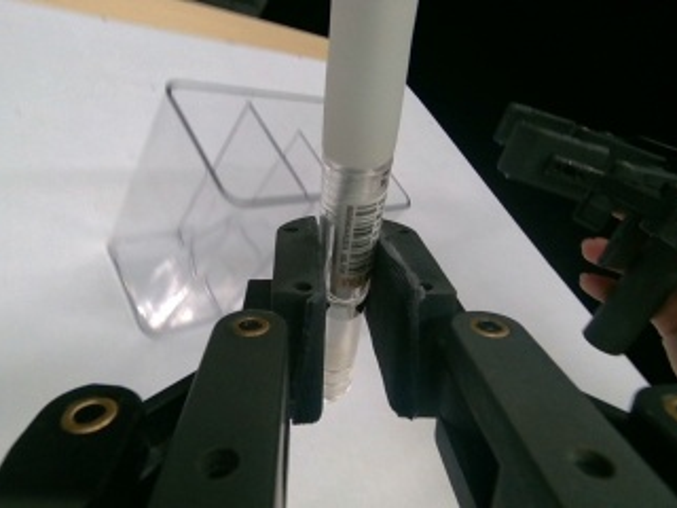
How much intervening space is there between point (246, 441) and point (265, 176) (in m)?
0.198

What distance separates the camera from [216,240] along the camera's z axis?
16.4 centimetres

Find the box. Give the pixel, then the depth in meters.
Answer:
(212, 200), 0.155 meters

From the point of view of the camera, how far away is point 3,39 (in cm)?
26.8

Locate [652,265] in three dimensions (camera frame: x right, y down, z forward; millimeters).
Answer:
(157, 6, 239)

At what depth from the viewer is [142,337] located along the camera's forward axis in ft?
0.695

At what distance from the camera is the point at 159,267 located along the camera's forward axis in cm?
20.2

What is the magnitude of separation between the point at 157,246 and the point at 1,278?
70mm

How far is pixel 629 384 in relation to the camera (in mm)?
473

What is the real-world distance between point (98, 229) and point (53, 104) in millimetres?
94

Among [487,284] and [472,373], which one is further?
[487,284]

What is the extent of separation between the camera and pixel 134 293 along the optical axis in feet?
0.716

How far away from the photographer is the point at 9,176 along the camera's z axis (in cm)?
21.9

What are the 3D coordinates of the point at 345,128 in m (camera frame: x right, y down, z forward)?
(0.001, -0.023, 0.084)

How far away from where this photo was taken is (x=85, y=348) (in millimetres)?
194

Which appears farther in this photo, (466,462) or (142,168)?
(142,168)

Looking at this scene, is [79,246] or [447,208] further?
[447,208]

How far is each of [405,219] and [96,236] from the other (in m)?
0.262
